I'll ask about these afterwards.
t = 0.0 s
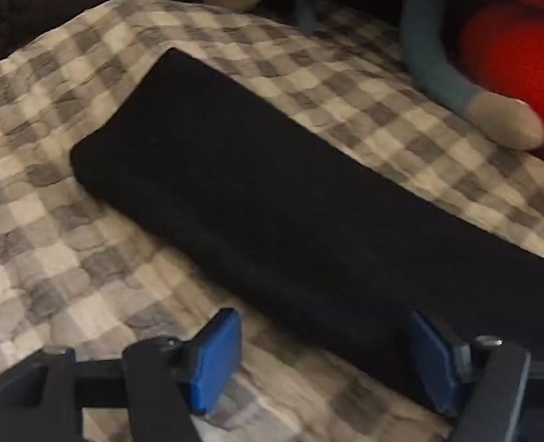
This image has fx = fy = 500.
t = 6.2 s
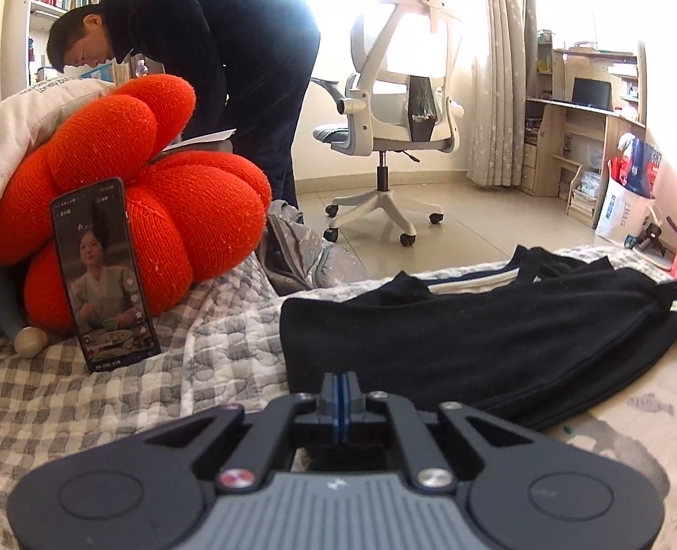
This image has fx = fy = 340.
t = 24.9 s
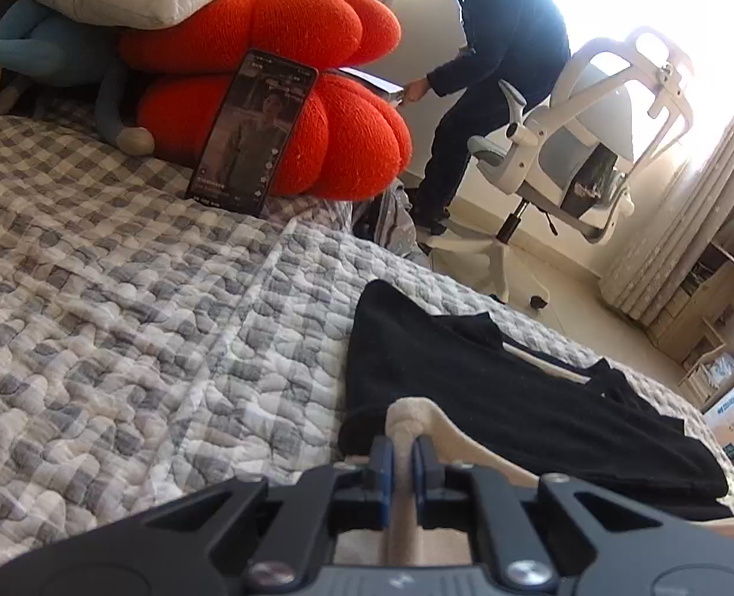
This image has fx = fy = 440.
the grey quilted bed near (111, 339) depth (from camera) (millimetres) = 220
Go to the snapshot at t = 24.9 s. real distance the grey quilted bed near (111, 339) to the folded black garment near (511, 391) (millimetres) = 266
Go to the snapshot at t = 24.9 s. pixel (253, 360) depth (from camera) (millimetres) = 241
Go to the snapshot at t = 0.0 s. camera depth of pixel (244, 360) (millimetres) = 160
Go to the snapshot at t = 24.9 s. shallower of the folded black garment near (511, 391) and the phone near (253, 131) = folded black garment
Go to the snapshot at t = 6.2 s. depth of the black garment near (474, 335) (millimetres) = 230
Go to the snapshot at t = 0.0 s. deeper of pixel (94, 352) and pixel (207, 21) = pixel (207, 21)
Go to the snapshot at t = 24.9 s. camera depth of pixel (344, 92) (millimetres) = 486
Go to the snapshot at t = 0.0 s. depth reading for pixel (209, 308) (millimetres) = 178
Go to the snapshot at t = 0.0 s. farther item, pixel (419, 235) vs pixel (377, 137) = pixel (377, 137)
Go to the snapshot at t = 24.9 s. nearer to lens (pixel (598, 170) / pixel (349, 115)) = pixel (349, 115)
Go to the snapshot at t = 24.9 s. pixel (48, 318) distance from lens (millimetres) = 209
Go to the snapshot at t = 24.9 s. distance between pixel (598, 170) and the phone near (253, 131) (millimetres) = 1191
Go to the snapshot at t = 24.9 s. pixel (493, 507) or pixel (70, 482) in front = pixel (493, 507)
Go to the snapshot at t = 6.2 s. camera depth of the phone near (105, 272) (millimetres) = 231
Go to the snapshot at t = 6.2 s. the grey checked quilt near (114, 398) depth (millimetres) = 205
